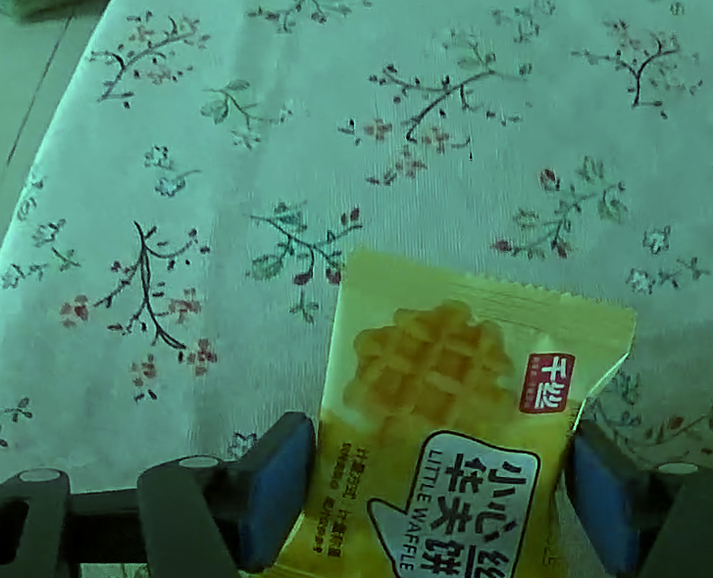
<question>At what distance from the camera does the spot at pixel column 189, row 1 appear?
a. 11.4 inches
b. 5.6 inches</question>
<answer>a</answer>
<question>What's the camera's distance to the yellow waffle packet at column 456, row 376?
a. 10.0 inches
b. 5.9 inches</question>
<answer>b</answer>
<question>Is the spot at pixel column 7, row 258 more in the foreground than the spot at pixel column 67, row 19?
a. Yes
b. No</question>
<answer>a</answer>
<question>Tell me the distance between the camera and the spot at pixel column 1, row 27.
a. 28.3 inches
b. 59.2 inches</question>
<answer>a</answer>
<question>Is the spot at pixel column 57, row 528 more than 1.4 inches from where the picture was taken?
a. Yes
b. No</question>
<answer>a</answer>
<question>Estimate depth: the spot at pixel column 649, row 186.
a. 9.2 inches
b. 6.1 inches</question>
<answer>a</answer>
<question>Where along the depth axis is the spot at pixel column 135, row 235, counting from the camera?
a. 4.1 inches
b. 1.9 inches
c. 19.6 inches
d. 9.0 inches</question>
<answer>d</answer>
